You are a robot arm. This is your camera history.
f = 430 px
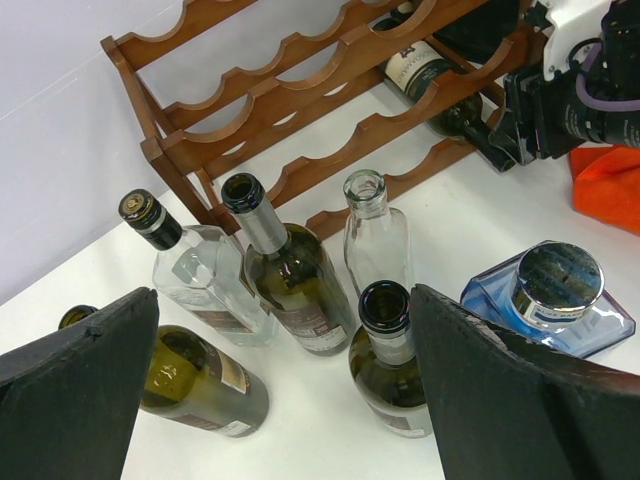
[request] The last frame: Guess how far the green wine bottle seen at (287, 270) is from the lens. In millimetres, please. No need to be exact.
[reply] 352
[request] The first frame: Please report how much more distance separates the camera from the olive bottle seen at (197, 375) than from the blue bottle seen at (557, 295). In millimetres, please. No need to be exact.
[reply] 156
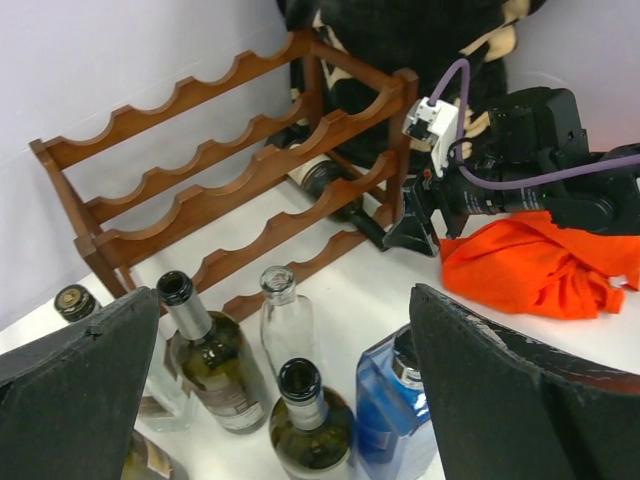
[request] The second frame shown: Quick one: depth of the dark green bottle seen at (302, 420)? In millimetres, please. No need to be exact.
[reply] 307
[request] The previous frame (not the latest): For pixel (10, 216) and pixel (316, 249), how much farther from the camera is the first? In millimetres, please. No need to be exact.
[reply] 222
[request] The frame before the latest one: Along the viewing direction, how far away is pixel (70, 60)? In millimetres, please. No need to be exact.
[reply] 515
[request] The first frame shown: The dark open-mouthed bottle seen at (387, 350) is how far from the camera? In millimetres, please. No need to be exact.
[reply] 252
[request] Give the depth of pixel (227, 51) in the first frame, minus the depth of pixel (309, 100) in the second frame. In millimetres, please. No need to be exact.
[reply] -112
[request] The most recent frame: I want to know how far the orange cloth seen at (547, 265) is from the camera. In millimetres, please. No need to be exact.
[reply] 591
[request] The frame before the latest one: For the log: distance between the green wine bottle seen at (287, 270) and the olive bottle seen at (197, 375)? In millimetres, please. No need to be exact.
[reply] 114
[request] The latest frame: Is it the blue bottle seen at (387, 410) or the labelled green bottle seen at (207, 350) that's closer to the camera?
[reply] blue bottle
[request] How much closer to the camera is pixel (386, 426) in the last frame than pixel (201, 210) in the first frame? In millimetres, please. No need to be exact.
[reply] 121
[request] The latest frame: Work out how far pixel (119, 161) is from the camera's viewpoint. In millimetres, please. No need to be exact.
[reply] 653
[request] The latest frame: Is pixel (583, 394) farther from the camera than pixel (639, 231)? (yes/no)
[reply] No
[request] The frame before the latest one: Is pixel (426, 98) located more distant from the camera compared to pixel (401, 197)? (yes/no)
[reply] No
